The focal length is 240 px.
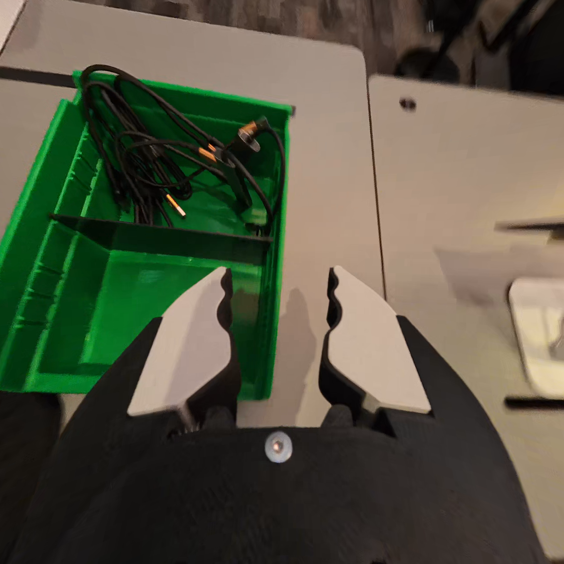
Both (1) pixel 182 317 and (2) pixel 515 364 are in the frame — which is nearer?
(1) pixel 182 317

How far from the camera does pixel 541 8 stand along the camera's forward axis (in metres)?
1.789

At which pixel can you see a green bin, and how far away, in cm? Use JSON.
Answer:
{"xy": [45, 274], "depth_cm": 20.8}

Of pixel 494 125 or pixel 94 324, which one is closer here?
pixel 94 324

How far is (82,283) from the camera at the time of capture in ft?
0.811

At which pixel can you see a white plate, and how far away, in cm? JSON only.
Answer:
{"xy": [537, 330], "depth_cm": 35.1}

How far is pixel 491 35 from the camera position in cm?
164.2

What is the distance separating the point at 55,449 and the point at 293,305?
251 mm

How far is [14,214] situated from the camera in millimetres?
186

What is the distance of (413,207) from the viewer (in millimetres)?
390

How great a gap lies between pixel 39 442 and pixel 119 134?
1.000 feet

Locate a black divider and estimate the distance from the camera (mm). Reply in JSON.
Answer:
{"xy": [171, 235], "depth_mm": 235}

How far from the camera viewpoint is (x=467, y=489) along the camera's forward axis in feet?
0.155

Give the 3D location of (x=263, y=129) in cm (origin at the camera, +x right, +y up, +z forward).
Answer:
(-1.8, 14.9, 23.1)

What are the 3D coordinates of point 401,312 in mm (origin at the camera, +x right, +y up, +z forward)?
(172, -44, 338)

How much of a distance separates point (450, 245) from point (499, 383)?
20.9 centimetres

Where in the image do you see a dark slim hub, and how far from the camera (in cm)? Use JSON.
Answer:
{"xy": [239, 186], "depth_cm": 26.4}

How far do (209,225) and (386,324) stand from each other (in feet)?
0.895

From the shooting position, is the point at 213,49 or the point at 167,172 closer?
the point at 167,172

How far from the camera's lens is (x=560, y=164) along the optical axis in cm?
45.1

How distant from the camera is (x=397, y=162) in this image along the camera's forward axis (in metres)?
0.410
